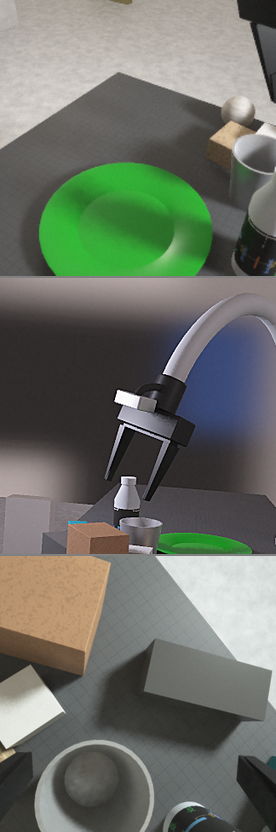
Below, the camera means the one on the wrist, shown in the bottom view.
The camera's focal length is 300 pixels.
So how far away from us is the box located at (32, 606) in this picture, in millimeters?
I'd say 190mm.
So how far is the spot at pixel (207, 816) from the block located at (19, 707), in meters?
That's roughly 0.17m.
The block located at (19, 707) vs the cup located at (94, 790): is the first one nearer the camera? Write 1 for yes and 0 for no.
1
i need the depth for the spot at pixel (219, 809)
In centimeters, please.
Looks like 30cm.
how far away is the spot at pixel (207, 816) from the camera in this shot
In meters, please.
Close to 0.25m.
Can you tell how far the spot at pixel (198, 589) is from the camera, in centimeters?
The spot at pixel (198, 589) sits about 118cm away.
